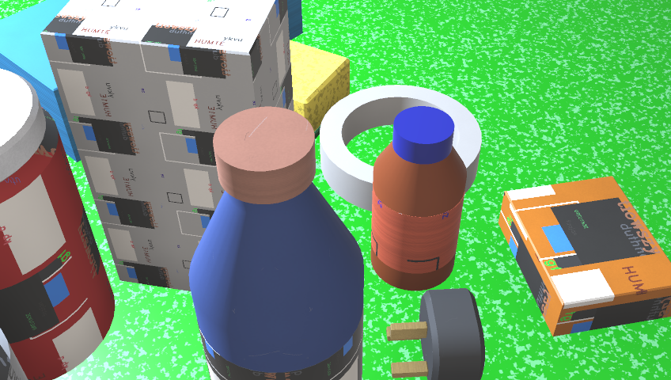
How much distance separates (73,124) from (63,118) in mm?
139

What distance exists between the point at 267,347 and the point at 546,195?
0.807ft

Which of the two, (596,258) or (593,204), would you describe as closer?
(596,258)

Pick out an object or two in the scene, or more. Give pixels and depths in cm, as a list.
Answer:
- plug (444, 337): 35.4 cm

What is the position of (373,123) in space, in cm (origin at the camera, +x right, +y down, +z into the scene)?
(2.7, -4.7, 52.7)

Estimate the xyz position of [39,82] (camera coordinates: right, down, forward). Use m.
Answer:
(-0.186, -0.067, 0.475)

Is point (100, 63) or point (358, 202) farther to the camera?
point (358, 202)

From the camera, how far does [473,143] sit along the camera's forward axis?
47.9 cm

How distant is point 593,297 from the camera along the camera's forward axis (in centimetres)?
38.4

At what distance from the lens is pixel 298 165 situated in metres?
0.22

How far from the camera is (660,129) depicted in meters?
0.53

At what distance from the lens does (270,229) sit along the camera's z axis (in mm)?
229

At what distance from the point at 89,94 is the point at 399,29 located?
34.1cm

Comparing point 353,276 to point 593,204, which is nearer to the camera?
point 353,276

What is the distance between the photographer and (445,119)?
376 mm

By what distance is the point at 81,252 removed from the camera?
359 millimetres

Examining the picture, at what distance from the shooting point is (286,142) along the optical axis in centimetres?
22.1

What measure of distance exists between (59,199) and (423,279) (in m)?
0.20
